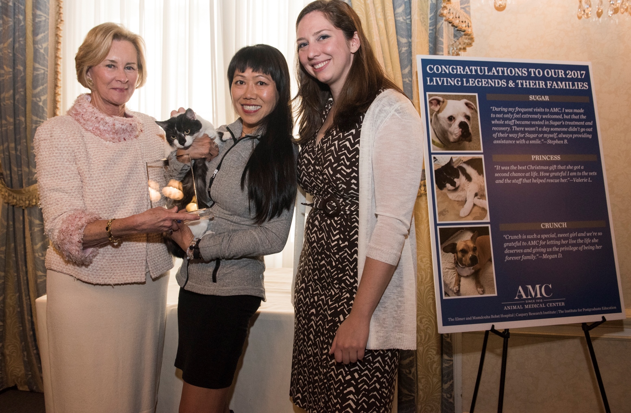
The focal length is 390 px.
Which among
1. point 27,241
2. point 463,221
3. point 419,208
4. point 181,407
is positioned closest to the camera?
point 181,407

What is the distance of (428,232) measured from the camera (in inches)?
91.3

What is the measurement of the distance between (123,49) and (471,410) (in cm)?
226

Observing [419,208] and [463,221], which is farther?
[419,208]

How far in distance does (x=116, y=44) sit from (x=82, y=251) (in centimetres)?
79

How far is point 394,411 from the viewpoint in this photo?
1670 millimetres

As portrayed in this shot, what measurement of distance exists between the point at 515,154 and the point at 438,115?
41 centimetres

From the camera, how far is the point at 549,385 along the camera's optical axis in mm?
2375

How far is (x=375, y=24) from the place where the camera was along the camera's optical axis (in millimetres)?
2219

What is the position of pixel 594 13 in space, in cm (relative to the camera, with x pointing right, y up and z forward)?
(163, 113, 229)

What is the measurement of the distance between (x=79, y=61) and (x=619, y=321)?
306cm

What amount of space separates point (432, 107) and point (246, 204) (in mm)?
1006

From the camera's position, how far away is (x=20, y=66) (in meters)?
2.65

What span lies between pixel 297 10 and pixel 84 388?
2363mm

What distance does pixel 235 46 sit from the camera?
8.72 ft

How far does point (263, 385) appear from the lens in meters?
1.99

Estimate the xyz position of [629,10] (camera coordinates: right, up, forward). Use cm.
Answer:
(177, 111, 221)

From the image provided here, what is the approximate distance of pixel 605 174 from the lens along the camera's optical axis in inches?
75.3

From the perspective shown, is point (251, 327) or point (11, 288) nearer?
point (251, 327)

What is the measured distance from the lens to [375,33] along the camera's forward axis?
2.21m

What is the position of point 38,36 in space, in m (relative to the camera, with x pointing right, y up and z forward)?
(-1.87, 1.14, 2.64)

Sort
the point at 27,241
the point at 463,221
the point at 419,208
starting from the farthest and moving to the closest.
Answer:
the point at 27,241
the point at 419,208
the point at 463,221

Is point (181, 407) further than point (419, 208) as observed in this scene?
No
